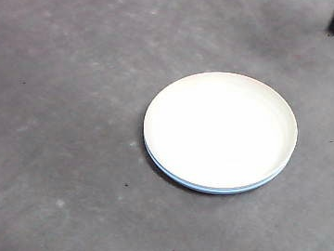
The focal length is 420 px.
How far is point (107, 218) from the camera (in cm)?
49.4
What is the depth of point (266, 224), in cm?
50.9
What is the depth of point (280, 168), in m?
0.54
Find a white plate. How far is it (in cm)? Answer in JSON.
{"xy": [221, 132], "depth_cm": 57.3}
